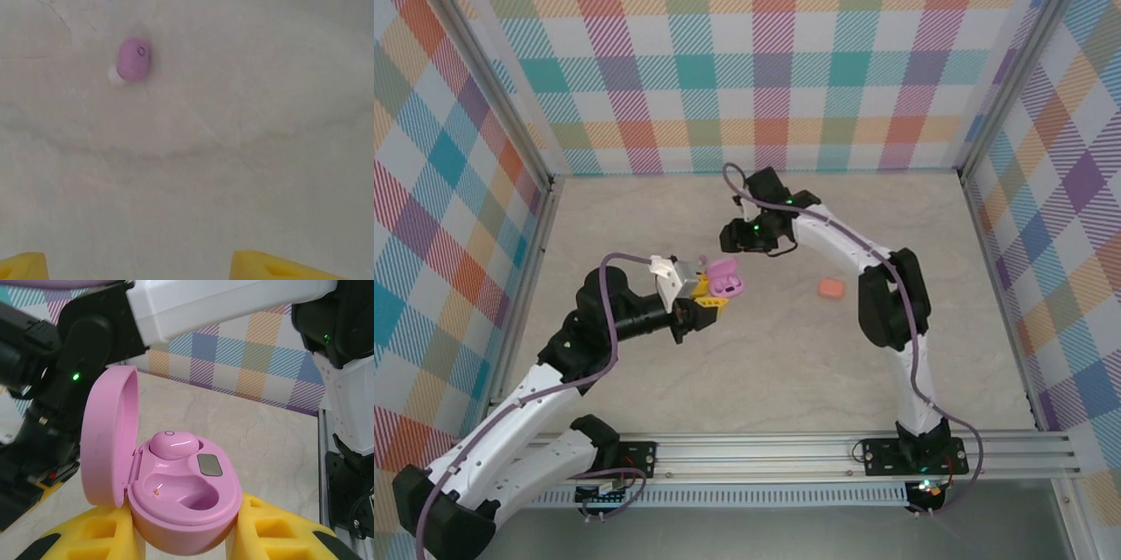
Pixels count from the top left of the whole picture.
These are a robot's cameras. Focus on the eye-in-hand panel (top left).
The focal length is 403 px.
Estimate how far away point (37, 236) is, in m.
0.252
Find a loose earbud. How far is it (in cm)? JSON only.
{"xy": [134, 60], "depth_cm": 20.2}
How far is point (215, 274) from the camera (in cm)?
19.6
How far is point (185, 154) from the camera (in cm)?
20.3
